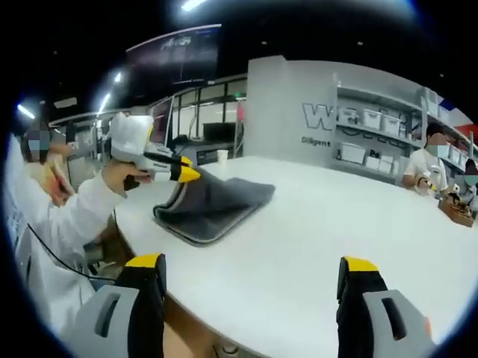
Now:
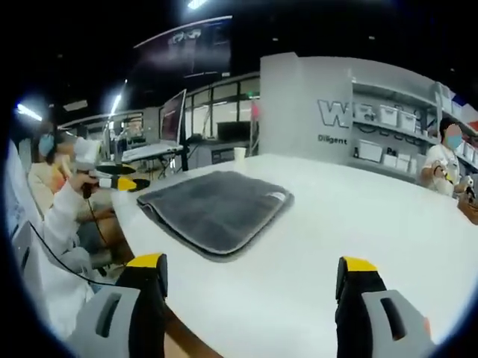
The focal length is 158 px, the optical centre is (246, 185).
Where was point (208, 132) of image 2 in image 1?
[194, 133]
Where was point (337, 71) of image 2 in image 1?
[323, 75]
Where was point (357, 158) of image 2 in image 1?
[339, 160]
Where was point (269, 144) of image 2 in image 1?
[254, 145]
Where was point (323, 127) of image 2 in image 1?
[306, 130]
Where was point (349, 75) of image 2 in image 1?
[335, 79]
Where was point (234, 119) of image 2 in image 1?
[220, 120]
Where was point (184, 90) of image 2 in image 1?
[173, 96]
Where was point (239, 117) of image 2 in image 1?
[225, 118]
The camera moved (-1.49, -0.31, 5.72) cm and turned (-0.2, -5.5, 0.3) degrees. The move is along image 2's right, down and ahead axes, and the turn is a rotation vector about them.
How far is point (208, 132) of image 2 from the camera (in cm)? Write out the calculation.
Match in image 1: (194, 133)
Lens distortion: small
Without the rotation = (194, 133) rotated by (0.2, 5.5, -0.3) degrees = (210, 134)
Shift in x = 210 - 208 = 2 px, too small to triangulate
Depth by eye ≈ 441.1 cm
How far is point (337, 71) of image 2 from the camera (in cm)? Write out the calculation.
Match in image 1: (323, 75)
Lens distortion: too large to triangulate
Depth by eye ≈ 187.3 cm
